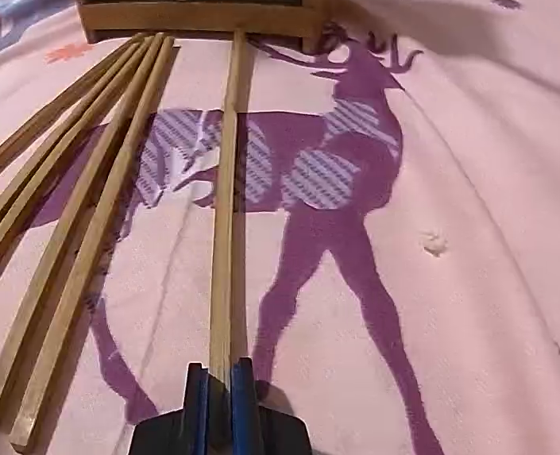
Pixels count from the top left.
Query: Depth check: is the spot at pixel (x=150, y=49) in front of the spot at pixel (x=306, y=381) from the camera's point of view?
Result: no
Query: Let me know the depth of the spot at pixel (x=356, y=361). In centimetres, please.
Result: 12.7 cm
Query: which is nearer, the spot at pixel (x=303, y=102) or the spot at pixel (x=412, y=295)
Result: the spot at pixel (x=412, y=295)
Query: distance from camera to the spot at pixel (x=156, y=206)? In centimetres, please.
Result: 16.7 cm
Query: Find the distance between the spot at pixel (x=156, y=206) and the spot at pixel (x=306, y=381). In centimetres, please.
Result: 8.2 cm
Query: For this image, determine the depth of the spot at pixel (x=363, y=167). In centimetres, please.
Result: 17.4 cm
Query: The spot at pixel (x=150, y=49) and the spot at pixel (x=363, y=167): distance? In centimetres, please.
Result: 13.6 cm
